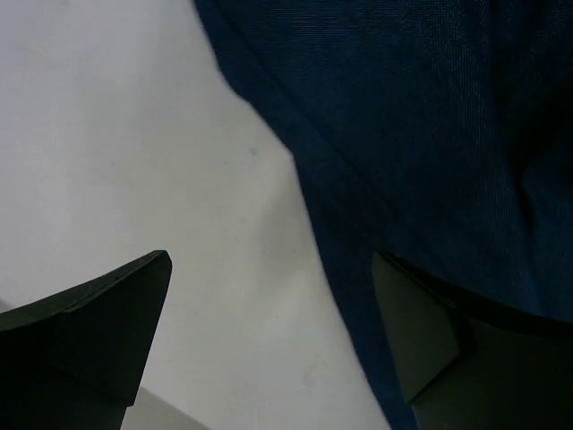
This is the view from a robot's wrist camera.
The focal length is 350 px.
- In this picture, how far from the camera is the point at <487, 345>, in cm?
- 6.7 cm
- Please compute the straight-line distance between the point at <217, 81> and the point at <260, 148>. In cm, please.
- 4.7 cm
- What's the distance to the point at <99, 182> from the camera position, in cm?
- 29.1 cm
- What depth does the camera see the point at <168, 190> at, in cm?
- 26.7 cm
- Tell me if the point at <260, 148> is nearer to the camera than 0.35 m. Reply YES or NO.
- YES
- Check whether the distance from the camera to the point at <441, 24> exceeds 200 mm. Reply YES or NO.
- NO
